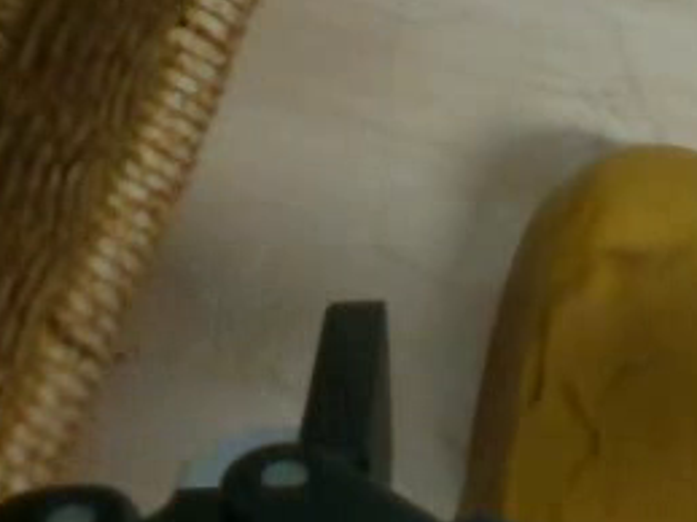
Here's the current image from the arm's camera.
From this vantage point, how far off is the yellow-brown potato at x=652, y=364 (meters)? Answer: 0.245 m.
Say which is nearer to the lens: the spot at x=176, y=402 or the basket at x=130, y=133. Answer: The basket at x=130, y=133.
Estimate how far from the lens the spot at x=617, y=391 is. Measure in meters. Answer: 0.244 m.
Is the camera closer to the spot at x=106, y=442 than to the spot at x=520, y=388? Answer: No.
distance camera the spot at x=216, y=219
Measure in meters. Answer: 0.300 m.
Who's closer to the camera, the spot at x=528, y=262 or the spot at x=20, y=445? Answer: The spot at x=20, y=445.
How far off is the yellow-brown potato at x=652, y=364 from the basket at x=130, y=133 (meters)? Answer: 0.085 m.
For the log: distance between the spot at x=617, y=391 and the spot at x=216, y=219 (meters)? Answer: 0.090 m.
